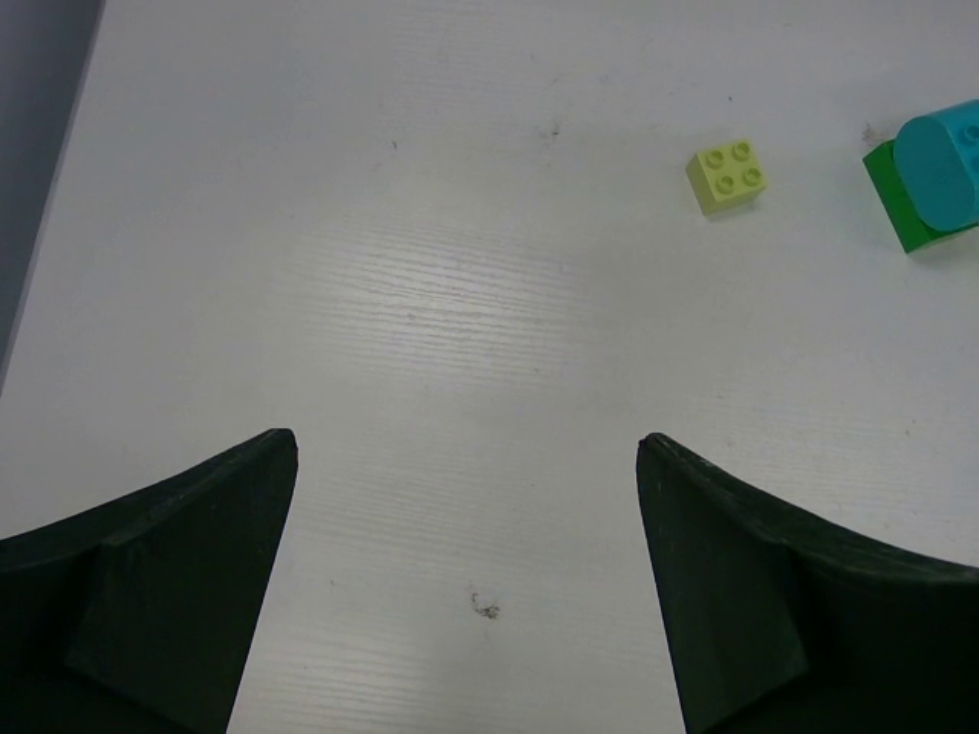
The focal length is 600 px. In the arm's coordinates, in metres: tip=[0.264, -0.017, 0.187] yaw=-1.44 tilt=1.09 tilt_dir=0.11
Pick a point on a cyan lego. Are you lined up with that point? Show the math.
Cyan lego: pixel (936, 149)
Spot straight below the gripper: (464, 474)
Error right in the image ≈ 0.241 m
Error up in the image ≈ 0.162 m
Image right, in the arm's axes = (cos(yaw), sin(yaw)) = (cos(-1.44), sin(-1.44)) = (0.130, -0.991)
Image up, in the arm's axes = (-sin(yaw), cos(yaw)) = (0.991, 0.130)
Move = error right × image right + error up × image up = 0.241 × (0.130, -0.991) + 0.162 × (0.991, 0.130) = (0.192, -0.218) m
New position = tip + move = (0.264, -0.017) + (0.192, -0.218) = (0.456, -0.235) m
Distance to move = √(0.192² + (-0.218)²) = 0.290 m
Lined up (within 0.02 m)? 0.290 ≥ 0.02, so no
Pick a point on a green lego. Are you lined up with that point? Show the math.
Green lego: pixel (912, 230)
Spot straight below the gripper: (464, 474)
Error right in the image ≈ 0.252 m
Error up in the image ≈ 0.135 m
Image right, in the arm's axes = (cos(yaw), sin(yaw)) = (cos(-1.44), sin(-1.44)) = (0.130, -0.991)
Image up, in the arm's axes = (-sin(yaw), cos(yaw)) = (0.991, 0.130)
Move = error right × image right + error up × image up = 0.252 × (0.130, -0.991) + 0.135 × (0.991, 0.130) = (0.167, -0.232) m
New position = tip + move = (0.264, -0.017) + (0.167, -0.232) = (0.431, -0.249) m
Distance to move = √(0.167² + (-0.232)²) = 0.286 m
Lined up (within 0.02 m)? 0.286 ≥ 0.02, so no
